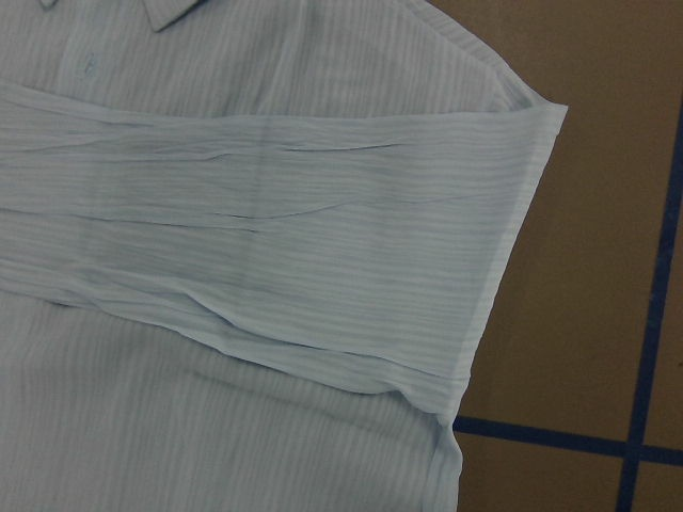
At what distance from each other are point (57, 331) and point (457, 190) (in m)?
0.247

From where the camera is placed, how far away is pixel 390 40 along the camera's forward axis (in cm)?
29.9

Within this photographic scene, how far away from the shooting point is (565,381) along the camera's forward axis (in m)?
0.300

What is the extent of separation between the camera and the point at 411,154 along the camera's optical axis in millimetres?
297

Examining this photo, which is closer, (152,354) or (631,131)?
(152,354)

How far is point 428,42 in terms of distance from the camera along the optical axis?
0.300m

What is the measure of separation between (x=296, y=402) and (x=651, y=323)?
22.2cm

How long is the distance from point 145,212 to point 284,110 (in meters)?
0.102

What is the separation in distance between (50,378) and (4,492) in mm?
72

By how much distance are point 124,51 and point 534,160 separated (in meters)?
0.250

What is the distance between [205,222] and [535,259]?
0.199 meters

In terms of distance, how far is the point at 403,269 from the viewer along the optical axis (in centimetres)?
29.3

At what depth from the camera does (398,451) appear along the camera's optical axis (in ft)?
0.952

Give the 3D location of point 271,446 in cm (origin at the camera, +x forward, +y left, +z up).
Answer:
(29.0, 4.2, -11.3)

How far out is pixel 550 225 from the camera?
30.2 centimetres

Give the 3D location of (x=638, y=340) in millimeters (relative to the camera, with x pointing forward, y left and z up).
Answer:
(303, -182, -53)

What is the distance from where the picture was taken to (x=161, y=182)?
0.951 ft

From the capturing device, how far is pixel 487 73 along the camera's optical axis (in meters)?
0.301

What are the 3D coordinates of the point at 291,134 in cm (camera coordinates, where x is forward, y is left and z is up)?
(29.4, 3.0, 7.1)
